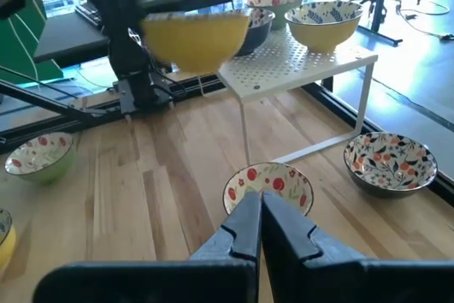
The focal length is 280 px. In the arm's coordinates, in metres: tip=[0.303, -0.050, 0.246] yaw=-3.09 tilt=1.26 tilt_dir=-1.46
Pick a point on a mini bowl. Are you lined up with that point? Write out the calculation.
Mini bowl: at (332, 24)
Where the gripper would land if it went straight down: below the picture
Gap right in the picture: about 0.121 m
Gap up in the picture: about 0.347 m
Picture right, in the arm's axes = (cos(yaw), sin(yaw)) = (cos(-3.09), sin(-3.09)) = (-0.999, -0.052)
Picture up, in the arm's axes = (-sin(yaw), cos(yaw)) = (0.052, -0.999)
Move = gap right * picture right + gap up * picture up = 0.121 * (-0.999, -0.052) + 0.347 * (0.052, -0.999) = (-0.103, -0.353) m
New position = tip + move = (0.303, -0.050) + (-0.103, -0.353) = (0.200, -0.403) m
Length of the move = sqrt((-0.103)^2 + (-0.353)^2) = 0.368 m
Lined up (within 0.02 m)? 0.368 >= 0.02, so no
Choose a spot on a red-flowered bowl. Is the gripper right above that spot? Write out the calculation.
Red-flowered bowl: at (275, 176)
Where the gripper would land if it went straight down: below the picture
Gap right in the picture: about 0.015 m
Gap up in the picture: about 0.230 m
Picture right, in the arm's axes = (cos(yaw), sin(yaw)) = (cos(-3.09), sin(-3.09)) = (-0.999, -0.052)
Picture up, in the arm's axes = (-sin(yaw), cos(yaw)) = (0.052, -0.999)
Move = gap right * picture right + gap up * picture up = 0.015 * (-0.999, -0.052) + 0.230 * (0.052, -0.999) = (-0.003, -0.231) m
New position = tip + move = (0.303, -0.050) + (-0.003, -0.231) = (0.300, -0.281) m
Length of the move = sqrt((-0.003)^2 + (-0.231)^2) = 0.231 m
Lined up (within 0.02 m)? 0.231 >= 0.02, so no
